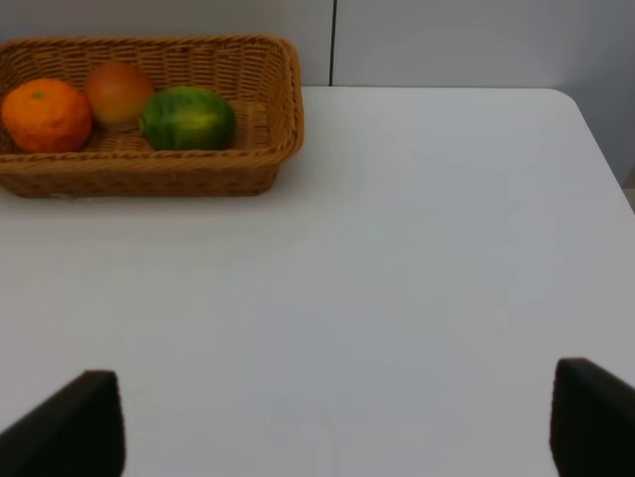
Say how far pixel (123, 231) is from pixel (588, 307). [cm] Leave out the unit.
38.3

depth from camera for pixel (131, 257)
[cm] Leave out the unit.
49.1

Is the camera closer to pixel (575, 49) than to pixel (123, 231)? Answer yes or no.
No

